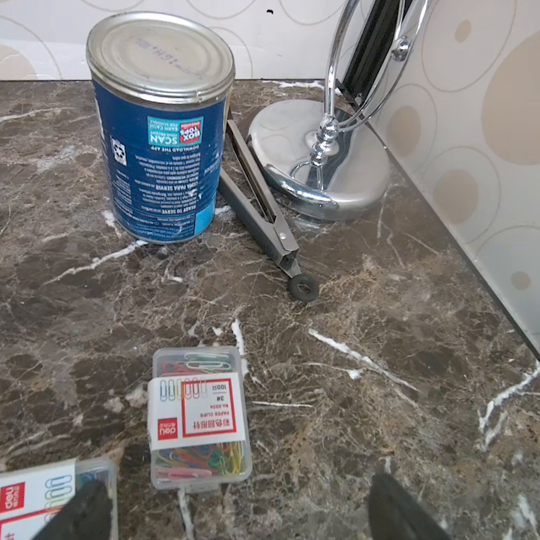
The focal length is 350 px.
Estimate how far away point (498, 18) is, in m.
0.34
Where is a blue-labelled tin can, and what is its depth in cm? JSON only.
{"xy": [158, 59], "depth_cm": 20.0}
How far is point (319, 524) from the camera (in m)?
0.20
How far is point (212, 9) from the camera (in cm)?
38.8
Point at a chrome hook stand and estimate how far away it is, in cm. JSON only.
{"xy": [323, 158], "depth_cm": 33.1}
